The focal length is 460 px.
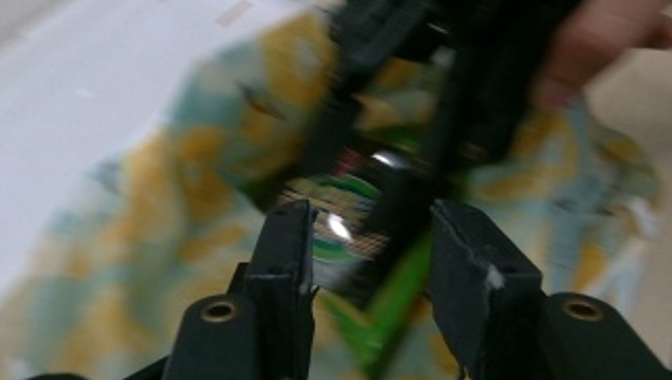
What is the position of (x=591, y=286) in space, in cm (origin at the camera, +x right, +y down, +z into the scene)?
(12.5, 4.7, 22.1)

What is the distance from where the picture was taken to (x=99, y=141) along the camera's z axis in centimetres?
29.2

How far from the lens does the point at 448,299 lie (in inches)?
3.66

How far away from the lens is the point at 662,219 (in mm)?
246

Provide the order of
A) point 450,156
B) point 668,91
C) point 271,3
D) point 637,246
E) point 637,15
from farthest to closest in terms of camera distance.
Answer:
point 271,3, point 668,91, point 637,246, point 450,156, point 637,15

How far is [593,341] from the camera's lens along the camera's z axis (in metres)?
0.064

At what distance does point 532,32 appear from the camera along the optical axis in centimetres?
15.1

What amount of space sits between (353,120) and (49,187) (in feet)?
0.630

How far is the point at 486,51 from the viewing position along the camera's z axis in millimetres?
165

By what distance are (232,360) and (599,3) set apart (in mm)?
148

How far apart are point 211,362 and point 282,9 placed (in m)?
0.356

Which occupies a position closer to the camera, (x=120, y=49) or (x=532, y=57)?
(x=532, y=57)

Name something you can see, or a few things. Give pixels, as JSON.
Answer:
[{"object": "packet", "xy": [353, 213]}]

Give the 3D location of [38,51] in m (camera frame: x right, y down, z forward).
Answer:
(-0.224, -0.104, 0.345)

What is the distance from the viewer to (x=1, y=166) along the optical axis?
0.922 feet

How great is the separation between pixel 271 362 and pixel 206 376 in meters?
0.020

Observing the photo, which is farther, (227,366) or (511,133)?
(511,133)

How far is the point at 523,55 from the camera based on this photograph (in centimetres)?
15.5
